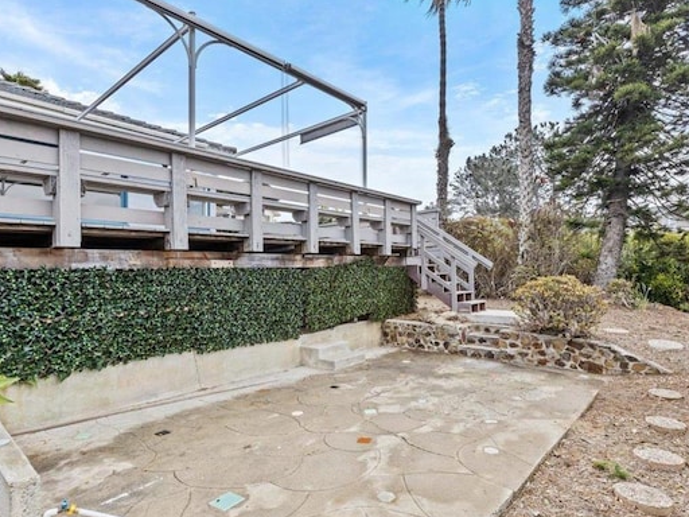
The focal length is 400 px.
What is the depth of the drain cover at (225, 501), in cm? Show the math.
Edges: (209, 504), (245, 499)
Real size ~ 23.2 cm
Apparent size = sqrt((245 - 209)**2 + (504 - 499)**2) = 36 px
Depth = focal length * real size / apparent size = 400 * 23.2 / 36 = 257.8 cm
